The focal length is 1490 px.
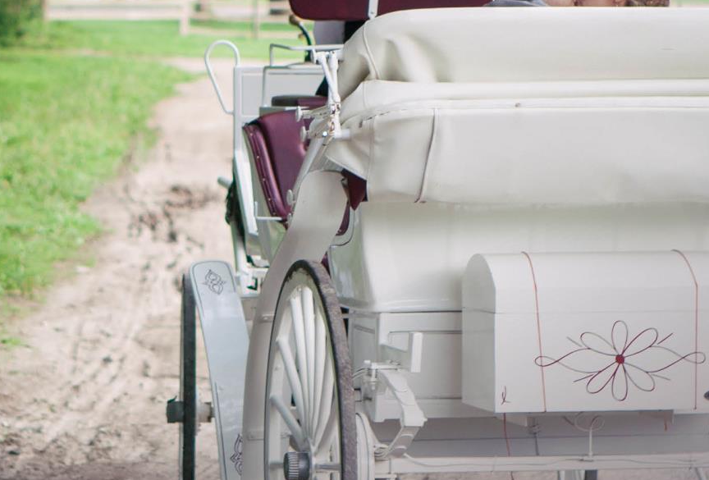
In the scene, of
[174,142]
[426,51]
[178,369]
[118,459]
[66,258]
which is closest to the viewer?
[426,51]

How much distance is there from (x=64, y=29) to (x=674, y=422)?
44.3 meters

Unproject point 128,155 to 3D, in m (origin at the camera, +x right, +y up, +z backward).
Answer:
(-2.74, 1.02, -17.86)

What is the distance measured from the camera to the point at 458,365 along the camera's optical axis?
407cm

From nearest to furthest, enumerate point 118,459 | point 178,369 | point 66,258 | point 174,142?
point 118,459 < point 178,369 < point 66,258 < point 174,142

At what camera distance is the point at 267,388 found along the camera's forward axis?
4.36 m

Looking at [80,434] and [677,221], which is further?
[80,434]

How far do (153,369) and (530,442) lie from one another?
14.1 feet

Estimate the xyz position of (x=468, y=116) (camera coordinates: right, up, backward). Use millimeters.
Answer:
(284, 310, -3752)

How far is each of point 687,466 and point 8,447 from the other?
3471 millimetres

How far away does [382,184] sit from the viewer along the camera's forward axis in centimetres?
375

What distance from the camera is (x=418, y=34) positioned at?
12.5 ft

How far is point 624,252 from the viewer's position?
4104 millimetres

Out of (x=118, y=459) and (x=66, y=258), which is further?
(x=66, y=258)

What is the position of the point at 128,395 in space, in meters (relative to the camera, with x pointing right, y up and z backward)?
(-1.17, -0.80, -7.65)

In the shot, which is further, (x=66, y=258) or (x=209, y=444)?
(x=66, y=258)

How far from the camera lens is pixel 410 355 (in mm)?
3974

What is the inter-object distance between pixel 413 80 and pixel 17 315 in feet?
19.5

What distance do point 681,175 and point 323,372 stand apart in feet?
3.51

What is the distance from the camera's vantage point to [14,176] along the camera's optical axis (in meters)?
15.3

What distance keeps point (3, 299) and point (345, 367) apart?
6.32 m

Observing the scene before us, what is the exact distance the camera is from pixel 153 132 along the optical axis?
2035 centimetres

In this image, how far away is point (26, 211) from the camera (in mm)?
13148
